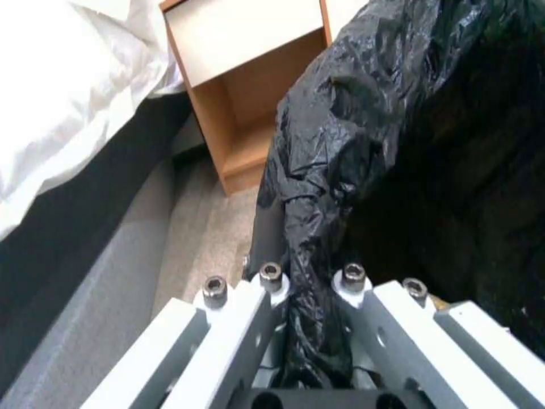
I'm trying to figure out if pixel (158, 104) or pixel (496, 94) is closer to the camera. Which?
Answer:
pixel (496, 94)
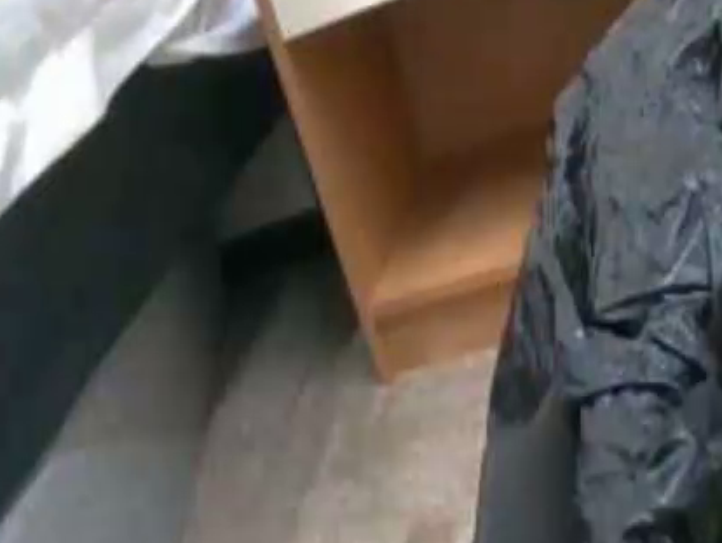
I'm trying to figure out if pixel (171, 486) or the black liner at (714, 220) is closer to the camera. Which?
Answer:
black liner at (714, 220)
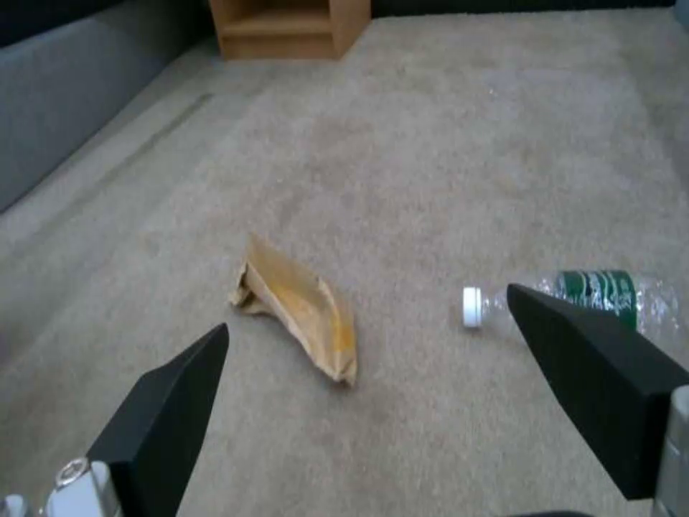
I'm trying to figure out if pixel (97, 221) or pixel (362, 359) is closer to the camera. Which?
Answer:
pixel (362, 359)
